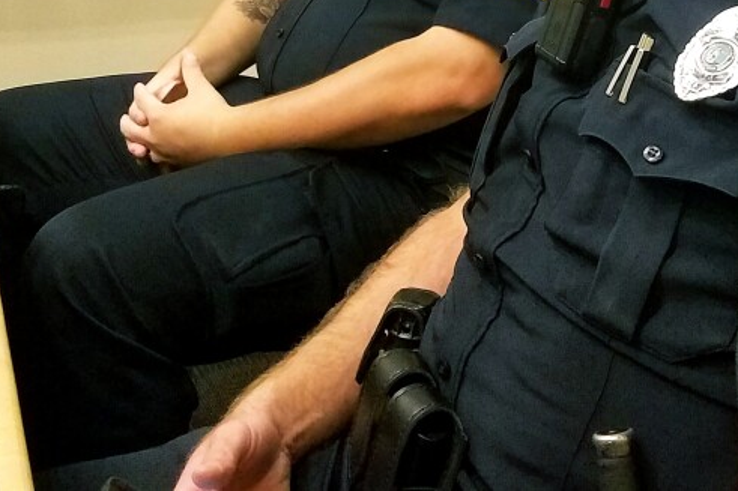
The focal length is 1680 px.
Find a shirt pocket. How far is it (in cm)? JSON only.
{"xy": [657, 219], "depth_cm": 116.1}
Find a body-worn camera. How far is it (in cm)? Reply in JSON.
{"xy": [580, 15], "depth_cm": 125.4}
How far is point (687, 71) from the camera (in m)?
1.18
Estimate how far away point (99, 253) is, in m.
1.53
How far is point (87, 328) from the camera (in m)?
1.53
